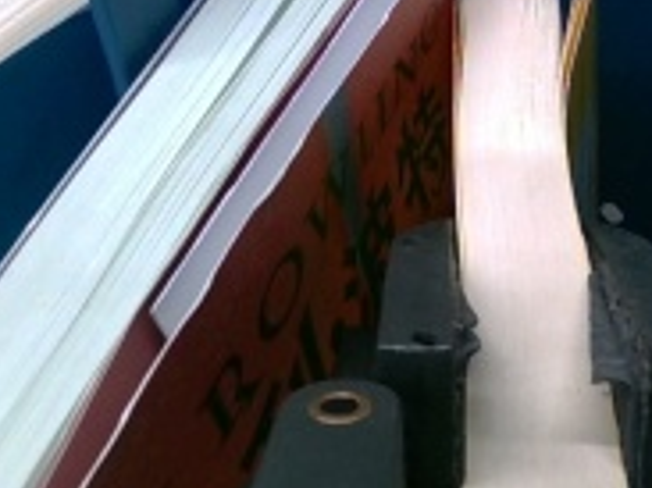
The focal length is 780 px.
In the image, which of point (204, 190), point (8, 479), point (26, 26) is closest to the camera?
point (8, 479)

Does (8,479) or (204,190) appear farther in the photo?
(204,190)

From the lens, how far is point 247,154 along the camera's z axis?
0.091 metres

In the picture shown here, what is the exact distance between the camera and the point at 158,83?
4.22 inches

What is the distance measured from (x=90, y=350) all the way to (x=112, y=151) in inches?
1.27

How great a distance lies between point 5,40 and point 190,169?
0.067 m

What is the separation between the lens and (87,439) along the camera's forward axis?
67 millimetres

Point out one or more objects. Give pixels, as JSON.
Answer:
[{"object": "thin yellow-covered book", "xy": [521, 215]}, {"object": "red-covered book", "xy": [304, 251]}]

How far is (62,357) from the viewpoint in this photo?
7.3 cm

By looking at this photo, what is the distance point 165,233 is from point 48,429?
24 millimetres

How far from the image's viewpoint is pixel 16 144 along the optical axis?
5.49 inches

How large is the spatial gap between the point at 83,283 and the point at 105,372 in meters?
0.013

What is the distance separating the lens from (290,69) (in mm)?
102

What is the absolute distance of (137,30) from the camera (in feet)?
0.384

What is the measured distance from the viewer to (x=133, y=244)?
3.27 inches

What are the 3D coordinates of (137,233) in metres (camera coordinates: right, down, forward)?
(-0.019, -0.001, 0.084)

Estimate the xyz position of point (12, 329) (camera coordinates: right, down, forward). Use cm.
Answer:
(-2.9, 0.8, 7.7)

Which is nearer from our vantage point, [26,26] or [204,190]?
[204,190]
